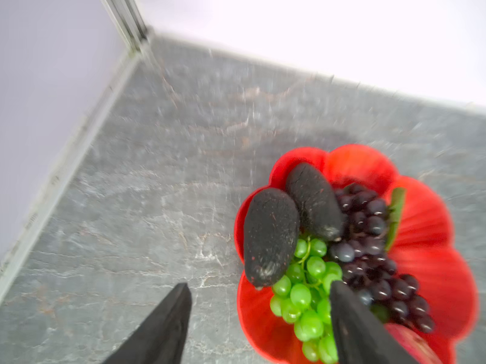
**Question:** Estimate the camera's range to the small red apple located at (412, 343).
**Answer:** around 178mm

**Question:** From the gripper's perspective, how far above or below its aim is the small red apple located at (412, 343)?
**Answer:** 112mm down

**Question:** Must the end effector translate rightward to align with the small red apple located at (412, 343)?
**Answer:** yes

